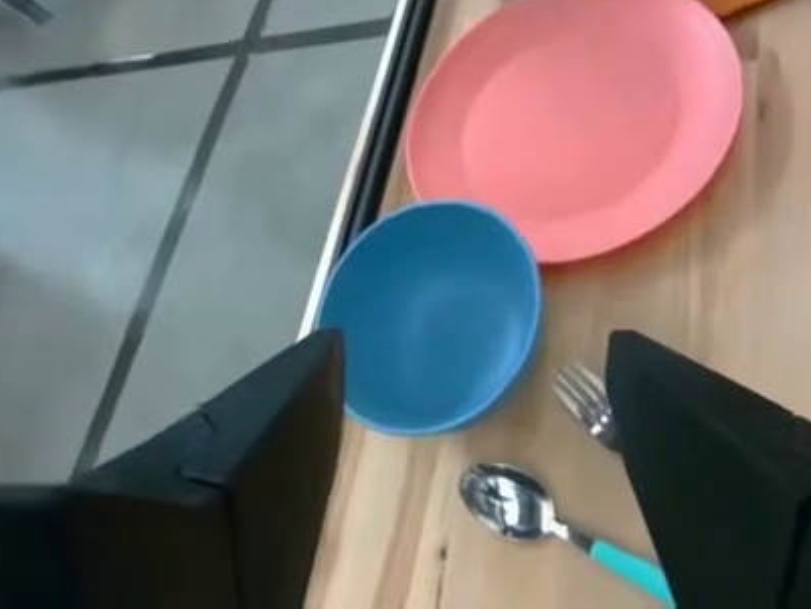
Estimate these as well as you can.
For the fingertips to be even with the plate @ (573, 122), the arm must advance 40 cm.
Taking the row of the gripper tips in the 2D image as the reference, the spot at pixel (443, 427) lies below it.
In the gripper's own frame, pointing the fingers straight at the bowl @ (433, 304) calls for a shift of 1 cm to the left and 14 cm down.
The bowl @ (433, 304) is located 35 cm from the end effector's fingertips.
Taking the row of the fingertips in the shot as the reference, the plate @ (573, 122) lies above it.
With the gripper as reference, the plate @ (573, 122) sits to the right.
